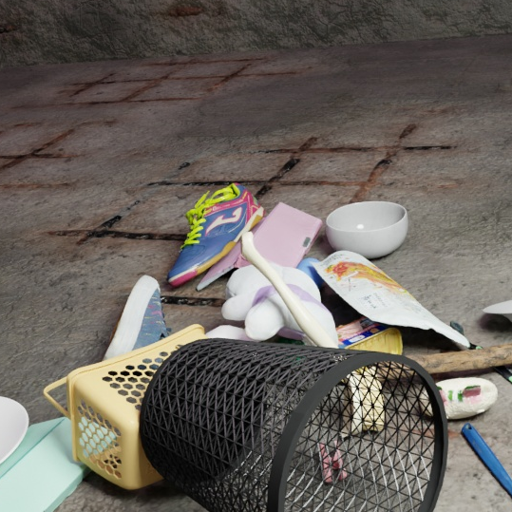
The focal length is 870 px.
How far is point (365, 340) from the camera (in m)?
1.09
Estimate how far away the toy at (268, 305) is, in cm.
109.9
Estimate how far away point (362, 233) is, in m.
1.39
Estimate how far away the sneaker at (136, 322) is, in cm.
124.5
